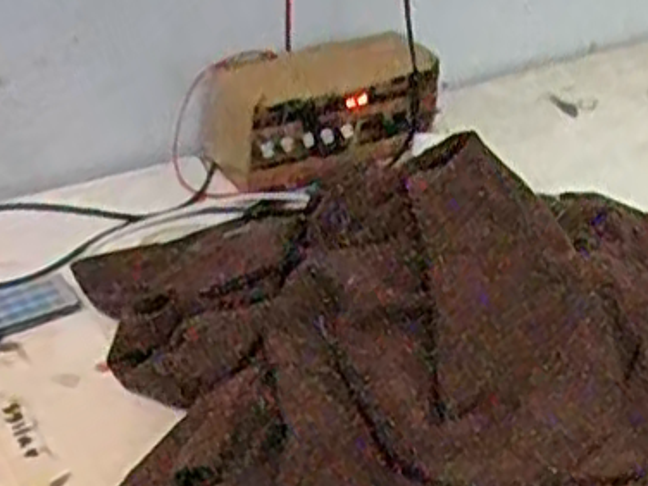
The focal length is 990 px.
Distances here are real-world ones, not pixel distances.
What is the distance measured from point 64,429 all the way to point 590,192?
1.383 feet

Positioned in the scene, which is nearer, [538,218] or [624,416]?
[624,416]

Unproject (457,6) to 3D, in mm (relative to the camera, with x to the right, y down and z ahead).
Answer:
(115, -203, 855)

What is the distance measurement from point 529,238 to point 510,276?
0.105 ft

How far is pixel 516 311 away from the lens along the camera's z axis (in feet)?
1.673

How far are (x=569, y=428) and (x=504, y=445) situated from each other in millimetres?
35

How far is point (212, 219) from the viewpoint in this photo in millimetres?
707

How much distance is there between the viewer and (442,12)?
846mm

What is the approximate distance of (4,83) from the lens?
2.179 feet

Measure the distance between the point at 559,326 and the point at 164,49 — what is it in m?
0.411

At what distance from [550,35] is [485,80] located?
3.45 inches

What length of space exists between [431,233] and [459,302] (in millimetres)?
42

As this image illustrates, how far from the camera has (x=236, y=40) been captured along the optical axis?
2.729ft

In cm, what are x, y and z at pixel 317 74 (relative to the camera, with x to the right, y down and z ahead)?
(-0.5, -13.4, 79.6)

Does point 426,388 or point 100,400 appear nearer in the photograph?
point 426,388

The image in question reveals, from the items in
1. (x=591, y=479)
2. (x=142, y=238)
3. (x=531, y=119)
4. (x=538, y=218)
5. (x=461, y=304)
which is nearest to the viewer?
(x=591, y=479)

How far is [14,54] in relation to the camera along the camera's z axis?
0.643 m

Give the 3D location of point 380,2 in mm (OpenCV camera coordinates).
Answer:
(47, -200, 829)

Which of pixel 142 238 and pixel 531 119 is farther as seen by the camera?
pixel 531 119

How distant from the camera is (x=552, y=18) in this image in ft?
3.088

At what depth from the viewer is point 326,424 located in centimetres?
47.3

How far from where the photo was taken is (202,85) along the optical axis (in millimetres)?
745

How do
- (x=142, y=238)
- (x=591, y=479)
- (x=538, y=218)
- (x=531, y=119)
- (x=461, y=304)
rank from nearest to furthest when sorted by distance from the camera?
(x=591, y=479), (x=461, y=304), (x=538, y=218), (x=142, y=238), (x=531, y=119)
